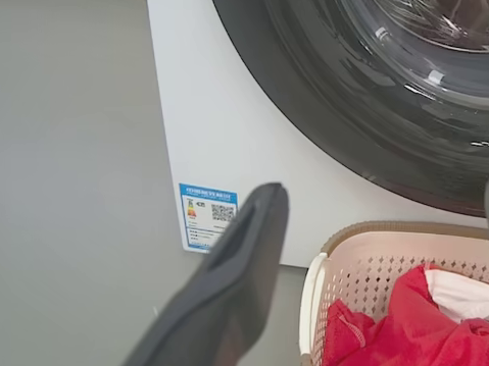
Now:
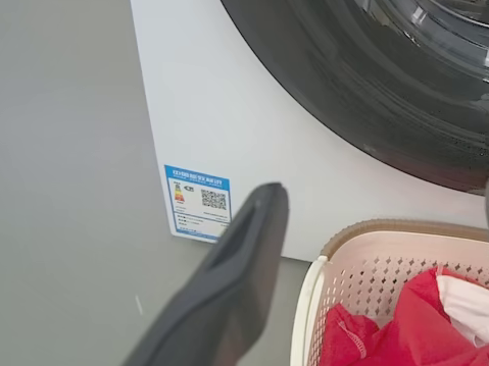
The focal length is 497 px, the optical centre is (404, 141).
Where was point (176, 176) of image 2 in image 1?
[189, 193]
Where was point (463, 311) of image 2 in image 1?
[450, 298]
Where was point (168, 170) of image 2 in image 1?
[183, 188]
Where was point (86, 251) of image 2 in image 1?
[105, 268]
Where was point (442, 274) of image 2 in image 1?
[430, 269]
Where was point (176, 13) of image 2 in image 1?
[190, 48]
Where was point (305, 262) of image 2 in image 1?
[304, 267]
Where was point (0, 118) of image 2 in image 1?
[19, 155]
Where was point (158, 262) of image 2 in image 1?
[172, 275]
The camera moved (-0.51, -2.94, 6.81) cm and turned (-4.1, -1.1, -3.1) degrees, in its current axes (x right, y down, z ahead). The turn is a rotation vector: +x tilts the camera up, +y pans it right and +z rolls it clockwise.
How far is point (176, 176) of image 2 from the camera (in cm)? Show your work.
Same point in image 1: (189, 193)
Lens distortion: small
Corrected for the turn = (189, 193) rotated by (4.1, 1.1, 3.1) degrees = (200, 146)
Disparity in y = 146 - 176 = -30 px
Pixels from centre = 146 - 141 = 5 px
Depth = (focal length * move down - pixels from centre * move ahead) / disparity = (497 * (-2.94) - 5 * 6.81) / (-30) = (-1461.18 - 34.05) / (-30) = -1495.23 / (-30) = 49.8 cm
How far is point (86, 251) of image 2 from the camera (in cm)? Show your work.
Same point in image 1: (105, 268)
Lens distortion: too large to triangulate
Estimated depth ≈ 52.9 cm
